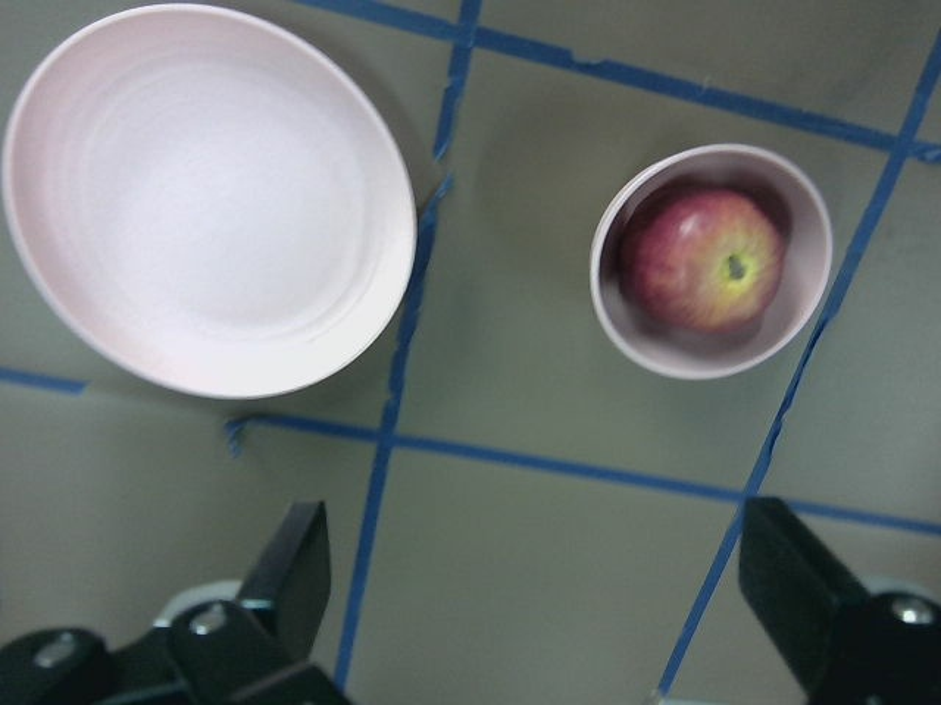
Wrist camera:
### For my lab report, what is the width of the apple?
About 3.0 in across.

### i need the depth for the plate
I'd say 14.1 in.

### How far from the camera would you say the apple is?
12.7 in from the camera.

